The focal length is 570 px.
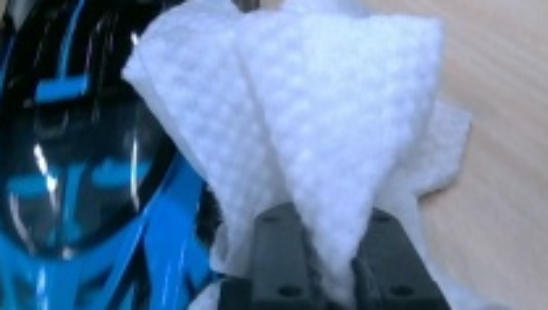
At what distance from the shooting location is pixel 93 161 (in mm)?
113

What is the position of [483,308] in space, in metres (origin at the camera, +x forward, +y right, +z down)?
(0.104, 0.039, 0.029)

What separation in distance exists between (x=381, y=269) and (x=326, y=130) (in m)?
0.03

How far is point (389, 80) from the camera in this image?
98mm

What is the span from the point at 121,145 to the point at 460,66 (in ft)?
0.28

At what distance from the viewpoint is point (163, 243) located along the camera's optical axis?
0.328 ft

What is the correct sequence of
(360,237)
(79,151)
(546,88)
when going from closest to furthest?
(360,237) < (79,151) < (546,88)

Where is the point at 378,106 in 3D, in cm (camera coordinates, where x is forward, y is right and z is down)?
(9.6, 1.7, -0.8)

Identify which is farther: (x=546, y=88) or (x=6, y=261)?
(x=546, y=88)

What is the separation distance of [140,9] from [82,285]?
0.06 metres

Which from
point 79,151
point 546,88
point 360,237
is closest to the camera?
point 360,237

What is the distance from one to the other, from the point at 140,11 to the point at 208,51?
4.1 centimetres

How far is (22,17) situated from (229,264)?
0.09 meters

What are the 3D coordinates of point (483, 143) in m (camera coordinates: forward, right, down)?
(0.132, 0.048, -0.002)

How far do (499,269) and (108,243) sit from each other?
7.8cm

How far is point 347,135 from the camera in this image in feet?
0.31

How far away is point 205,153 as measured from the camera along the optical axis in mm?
97

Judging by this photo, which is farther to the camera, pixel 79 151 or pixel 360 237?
pixel 79 151

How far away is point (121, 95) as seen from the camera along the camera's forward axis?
116 mm

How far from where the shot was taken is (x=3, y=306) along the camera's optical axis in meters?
0.10

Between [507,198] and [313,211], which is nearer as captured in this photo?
[313,211]

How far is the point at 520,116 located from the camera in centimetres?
13.4

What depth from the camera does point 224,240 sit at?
97mm
